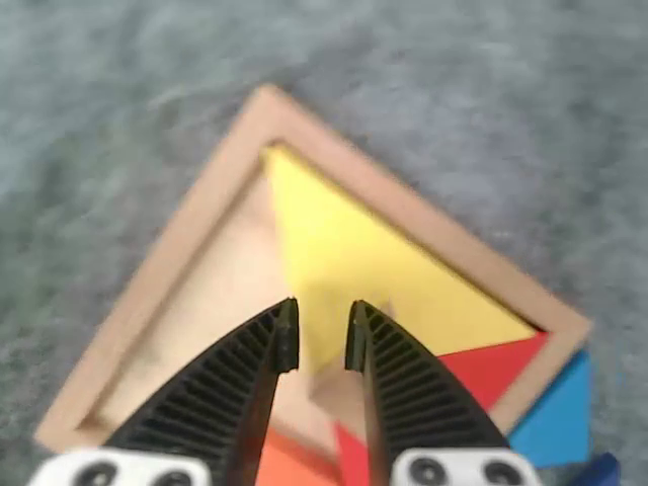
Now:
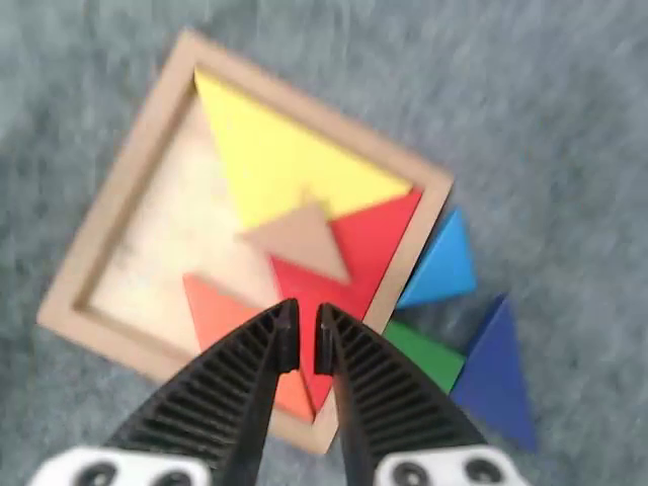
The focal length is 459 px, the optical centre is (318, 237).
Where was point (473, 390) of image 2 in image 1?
out of view
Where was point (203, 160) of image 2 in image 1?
[262, 258]
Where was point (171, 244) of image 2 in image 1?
hidden
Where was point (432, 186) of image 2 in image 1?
[561, 329]
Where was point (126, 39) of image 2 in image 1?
[174, 76]
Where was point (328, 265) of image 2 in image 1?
hidden
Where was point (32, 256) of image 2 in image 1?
[33, 352]
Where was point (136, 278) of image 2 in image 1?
hidden
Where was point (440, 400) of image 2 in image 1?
on the gripper
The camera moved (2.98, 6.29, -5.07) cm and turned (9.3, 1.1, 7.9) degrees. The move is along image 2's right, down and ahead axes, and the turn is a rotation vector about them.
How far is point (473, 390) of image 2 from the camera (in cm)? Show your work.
Match in image 1: out of view, so can't triangulate
Depth by eye ≈ 18.9 cm
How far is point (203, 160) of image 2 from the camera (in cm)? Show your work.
Match in image 1: (262, 258)
Lens distortion: small
With the camera's turn undone = (262, 258) rotated by (-9.3, -1.1, -7.9) degrees = (260, 342)
Shift in y = 342 - 160 = 182 px
Pixels from centre = 342 - 237 = 105 px
Depth = (focal length × move down - pixels from centre × move ahead) / shift = (459 × 6.29 - 105 × (-5.07)) / 182 = (2887.11 - (-532.35)) / 182 = 3419.46 / 182 = 18.8 cm
